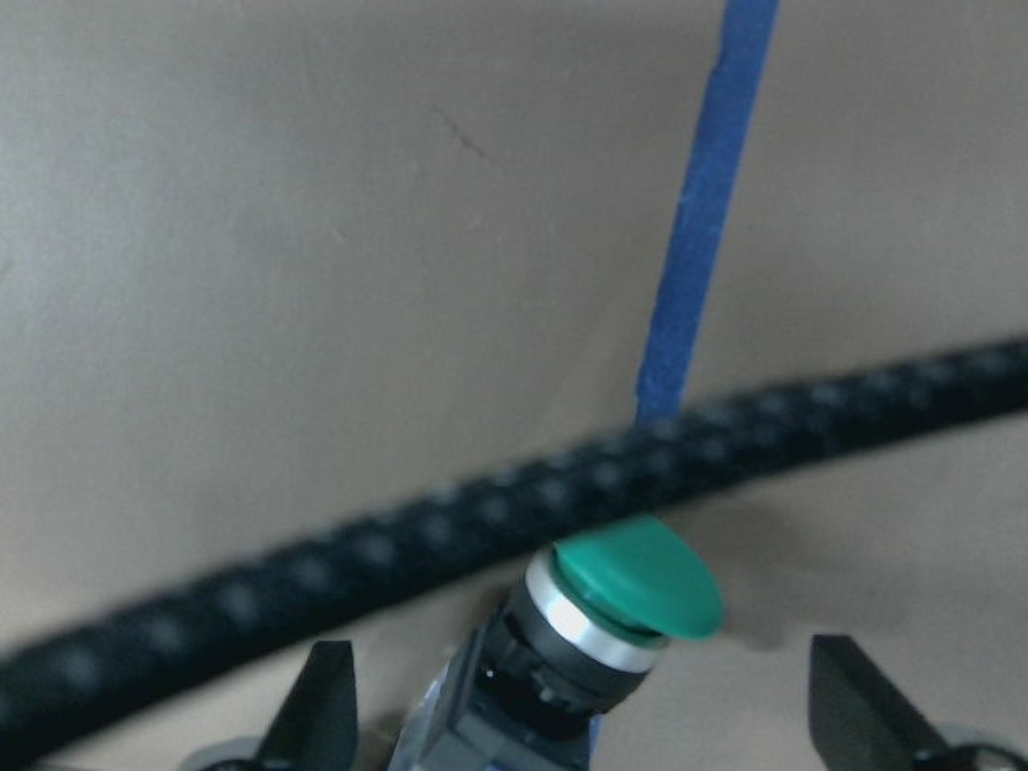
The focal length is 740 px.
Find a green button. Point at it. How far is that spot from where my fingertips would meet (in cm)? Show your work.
Where the fingertips would meet: at (576, 655), depth ≈ 16.0 cm
Green button: at (633, 574), depth ≈ 12.3 cm
Ahead = object depth − fingertip depth = 12.3 − 16.0 = -3.7 cm
Right of the fingertips ≈ 0.7 cm
Down from the fingertips ≈ -2.7 cm
Total distance = √(ahead² + right² + down²) = √((-3.7)² + 0.7² + (-2.7)²) = 4.6 cm
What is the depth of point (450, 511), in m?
0.161
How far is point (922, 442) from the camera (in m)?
0.157
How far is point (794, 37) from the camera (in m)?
0.144
